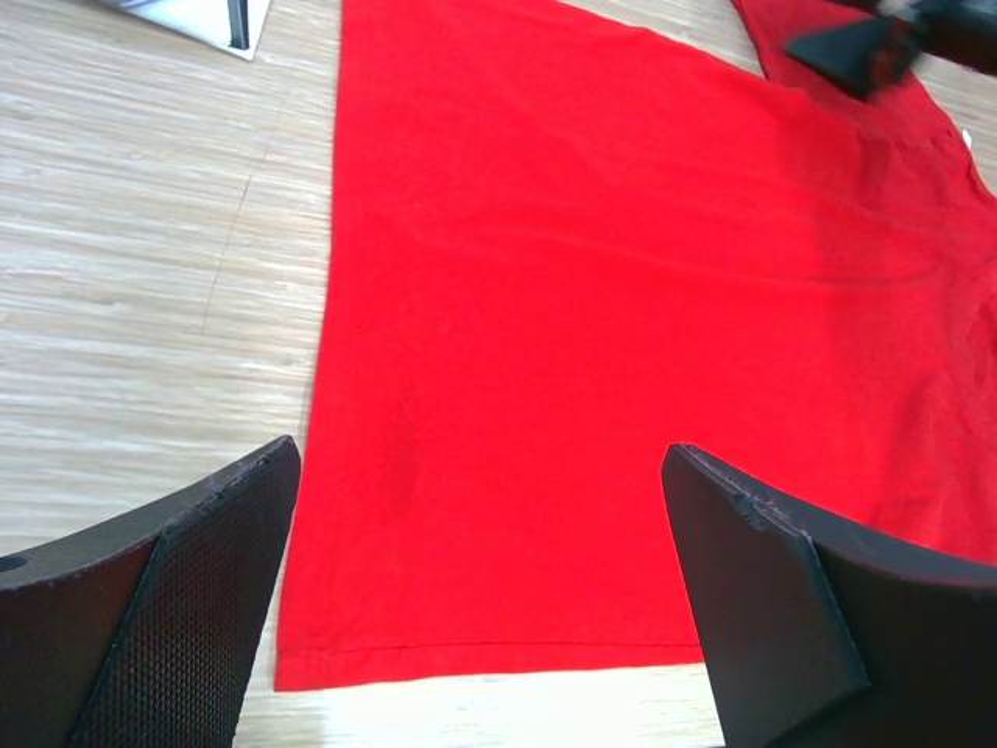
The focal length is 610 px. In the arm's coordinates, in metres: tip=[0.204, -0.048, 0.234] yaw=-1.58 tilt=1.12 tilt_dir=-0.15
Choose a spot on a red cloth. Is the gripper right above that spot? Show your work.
Red cloth: at (617, 245)
Spot straight below the gripper: (384, 489)
Error right in the image ~ 0.157 m
Error up in the image ~ 0.172 m
Image right, in the arm's axes = (cos(yaw), sin(yaw)) = (cos(-1.58), sin(-1.58)) = (-0.009, -1.000)
Image up, in the arm's axes = (-sin(yaw), cos(yaw)) = (1.000, -0.009)
Move = error right * image right + error up * image up = 0.157 * (-0.009, -1.000) + 0.172 * (1.000, -0.009) = (0.171, -0.159) m
Goal = tip + move = (0.204, -0.048) + (0.171, -0.159) = (0.375, -0.207) m
Distance to move = sqrt(0.171**2 + (-0.159)**2) = 0.233 m
Lined up (within 0.02 m)? 0.233 >= 0.02, so no
